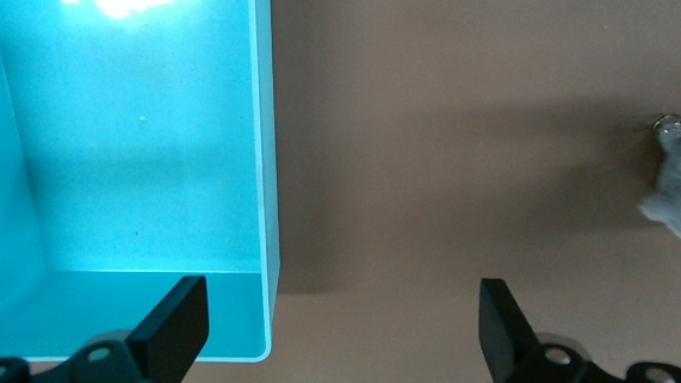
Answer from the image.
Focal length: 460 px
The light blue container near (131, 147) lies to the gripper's left.
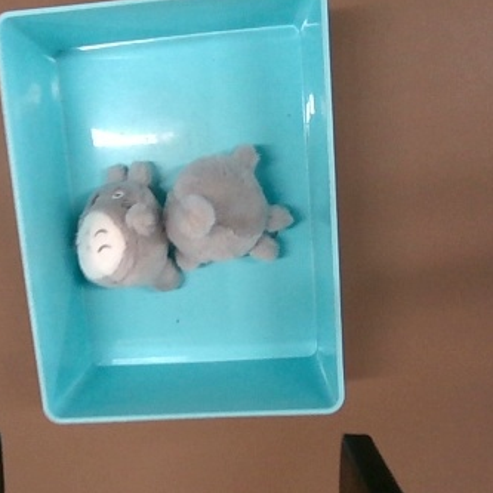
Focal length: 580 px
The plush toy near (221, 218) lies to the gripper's right.
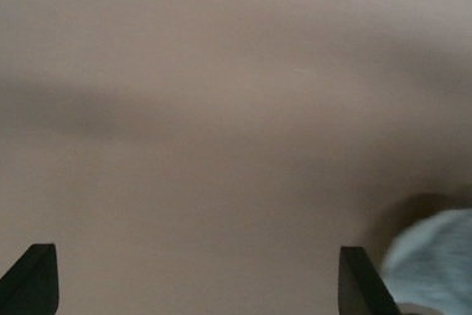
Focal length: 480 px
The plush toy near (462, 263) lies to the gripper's right.
